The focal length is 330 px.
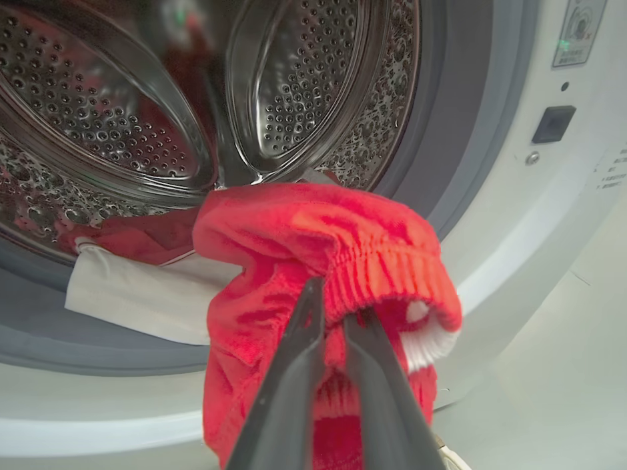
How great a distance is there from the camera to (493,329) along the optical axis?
315mm

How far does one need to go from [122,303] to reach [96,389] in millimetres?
72

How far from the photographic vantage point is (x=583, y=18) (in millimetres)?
148

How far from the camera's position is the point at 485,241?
9.38 inches

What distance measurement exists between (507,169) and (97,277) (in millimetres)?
277

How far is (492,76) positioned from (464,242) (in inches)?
4.71

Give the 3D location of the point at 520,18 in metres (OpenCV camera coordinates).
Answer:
(0.090, -0.094, 0.137)

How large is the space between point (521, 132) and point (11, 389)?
0.353 metres

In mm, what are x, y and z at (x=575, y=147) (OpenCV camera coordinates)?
(161, -54, 191)

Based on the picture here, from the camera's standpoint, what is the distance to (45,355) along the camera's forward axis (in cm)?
18.8

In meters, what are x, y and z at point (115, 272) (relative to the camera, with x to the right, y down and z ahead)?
(-0.136, 0.026, 0.227)

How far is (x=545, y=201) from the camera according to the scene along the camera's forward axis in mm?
219

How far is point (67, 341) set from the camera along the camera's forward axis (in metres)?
0.193

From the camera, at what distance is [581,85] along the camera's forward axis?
0.172m

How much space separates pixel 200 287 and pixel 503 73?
233 millimetres

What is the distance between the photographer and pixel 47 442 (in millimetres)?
225

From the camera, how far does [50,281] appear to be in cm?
21.7

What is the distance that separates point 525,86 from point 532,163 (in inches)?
2.15
